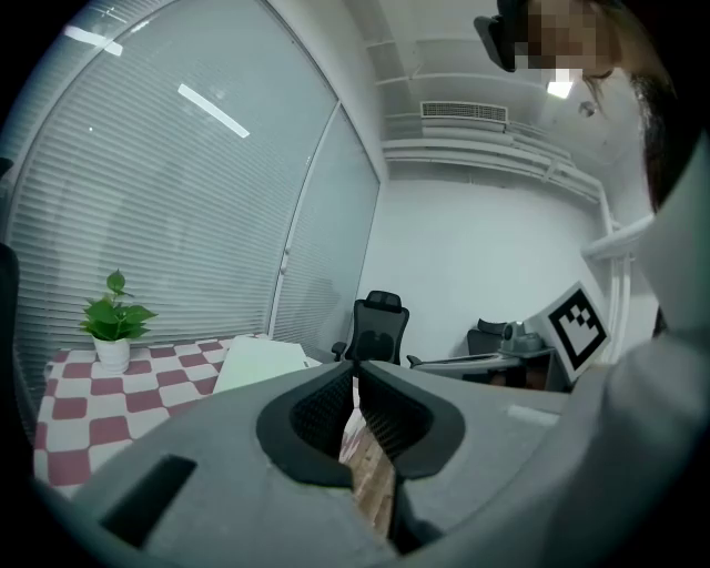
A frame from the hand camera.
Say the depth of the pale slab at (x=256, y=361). Roughly 0.414 metres
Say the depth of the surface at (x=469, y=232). Roughly 1.673 metres
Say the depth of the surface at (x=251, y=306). Roughly 0.720 metres
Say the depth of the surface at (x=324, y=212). Roughly 1.080 metres
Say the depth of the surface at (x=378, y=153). Roughly 1.676 metres
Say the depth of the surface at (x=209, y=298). Roughly 0.530 metres
